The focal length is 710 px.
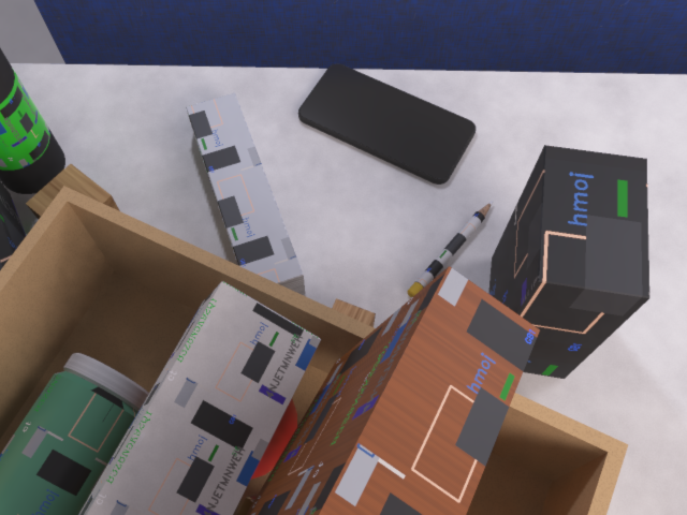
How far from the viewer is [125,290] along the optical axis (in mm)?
584

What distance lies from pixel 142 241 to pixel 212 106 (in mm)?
182

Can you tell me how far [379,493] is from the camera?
27.6 cm

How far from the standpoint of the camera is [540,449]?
0.473m

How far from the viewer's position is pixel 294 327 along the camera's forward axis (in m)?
0.414

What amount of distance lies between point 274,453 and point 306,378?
91 millimetres

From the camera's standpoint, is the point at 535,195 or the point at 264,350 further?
the point at 535,195

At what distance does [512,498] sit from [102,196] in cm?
39.0

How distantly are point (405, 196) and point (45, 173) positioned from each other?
31.5 cm

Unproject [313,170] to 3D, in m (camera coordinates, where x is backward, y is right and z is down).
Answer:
(-0.640, -0.027, -0.079)

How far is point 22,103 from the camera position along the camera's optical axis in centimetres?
55.0

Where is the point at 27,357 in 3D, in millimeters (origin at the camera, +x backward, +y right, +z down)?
(-520, -235, 74)

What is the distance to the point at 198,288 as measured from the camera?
0.520 metres

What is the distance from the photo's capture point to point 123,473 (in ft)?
1.195

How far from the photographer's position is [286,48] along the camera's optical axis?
3.514ft

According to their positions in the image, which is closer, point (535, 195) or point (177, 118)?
point (535, 195)
